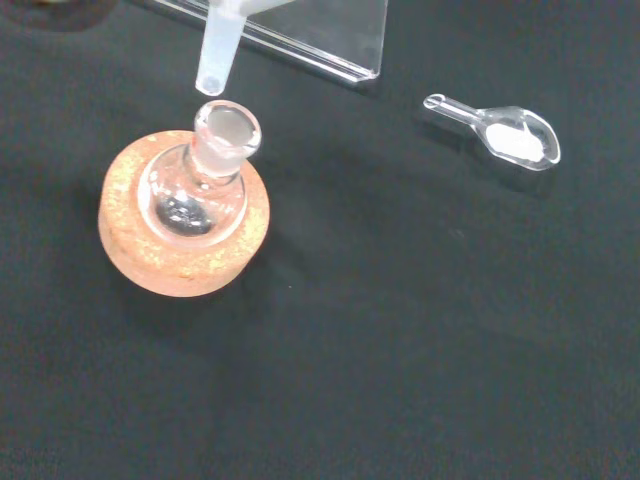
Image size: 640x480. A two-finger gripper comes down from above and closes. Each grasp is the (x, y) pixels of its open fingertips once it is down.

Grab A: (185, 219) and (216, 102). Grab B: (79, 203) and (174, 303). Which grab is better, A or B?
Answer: A

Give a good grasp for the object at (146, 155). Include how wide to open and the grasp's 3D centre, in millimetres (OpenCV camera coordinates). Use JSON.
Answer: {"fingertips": [[132, 135], [282, 152]], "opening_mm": 67, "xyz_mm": [-49, -43, 272]}

